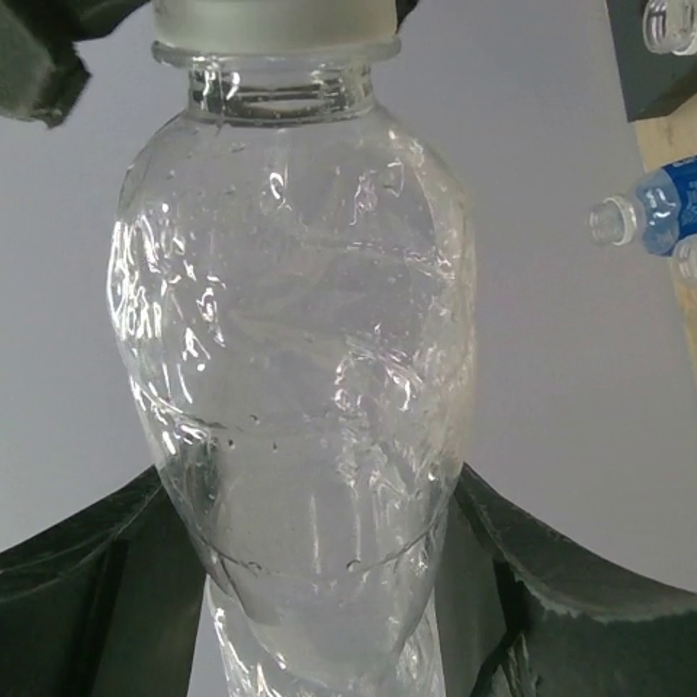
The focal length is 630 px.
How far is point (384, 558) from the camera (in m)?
0.10
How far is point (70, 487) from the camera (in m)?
0.67
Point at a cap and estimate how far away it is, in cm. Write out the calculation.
Pixel: (230, 28)
Edge pixels: (156, 27), (397, 27)
Apparent size = 397 - 156 = 241 px
True size ≈ 3.0 cm
Distance = focal length × true size / apparent size = 630 × 3.0 / 241 = 7.8 cm
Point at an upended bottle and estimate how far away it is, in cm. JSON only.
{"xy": [691, 195], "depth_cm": 37.6}
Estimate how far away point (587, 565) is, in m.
0.08
